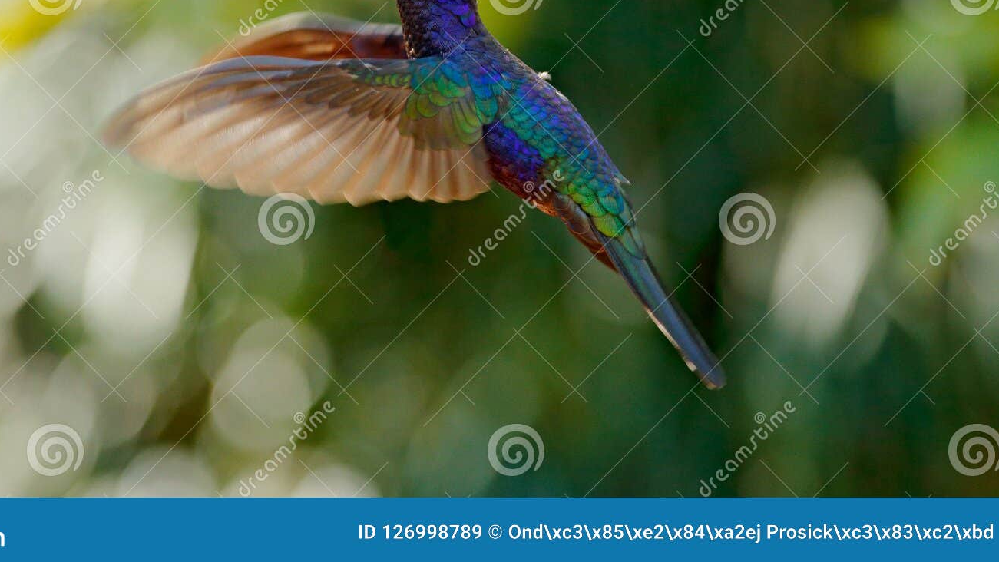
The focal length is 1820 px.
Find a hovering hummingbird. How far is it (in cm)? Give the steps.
Location: (401, 118)
Endpoints: (150, 89), (715, 359)
Apparent size = √((715 - 150)² + (359 - 89)²) = 626 px
Real size ≈ 12.8 cm
Distance from the camera = focal length · real size / apparent size = 1820 · 12.8 / 626 = 37.2 cm
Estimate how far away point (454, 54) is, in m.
0.373
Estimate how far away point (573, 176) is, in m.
0.404
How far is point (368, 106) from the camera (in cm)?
37.4
